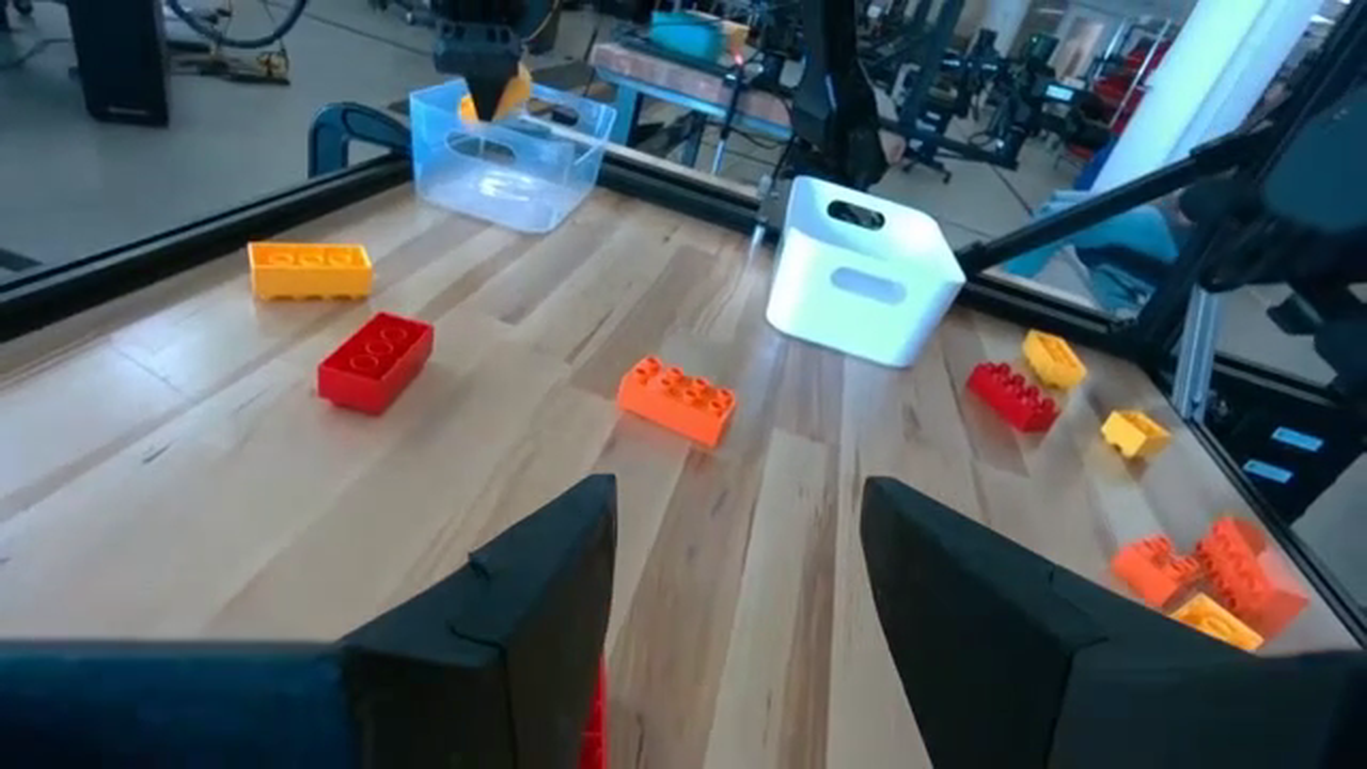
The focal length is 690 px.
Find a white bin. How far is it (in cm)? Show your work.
Pixel: (866, 278)
Edges: (778, 250), (951, 302)
Size in the image = √((951 - 778)² + (302 - 250)²) = 181 px
Actual size ≈ 13.5 cm
Depth = focal length × actual size / size in the image = 690 × 13.5 / 181 = 51.5 cm
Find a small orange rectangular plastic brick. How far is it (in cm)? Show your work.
Pixel: (667, 396)
Edges: (625, 377), (727, 422)
Size in the image = √((727 - 625)² + (422 - 377)²) = 111 px
Actual size ≈ 6.4 cm
Depth = focal length × actual size / size in the image = 690 × 6.4 / 111 = 39.8 cm
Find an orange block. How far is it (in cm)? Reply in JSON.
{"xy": [1150, 567], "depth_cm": 38.3}
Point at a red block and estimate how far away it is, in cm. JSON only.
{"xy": [372, 366], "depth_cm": 34.5}
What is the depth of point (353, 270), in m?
0.422
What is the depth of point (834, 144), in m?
0.684
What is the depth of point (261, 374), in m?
0.352
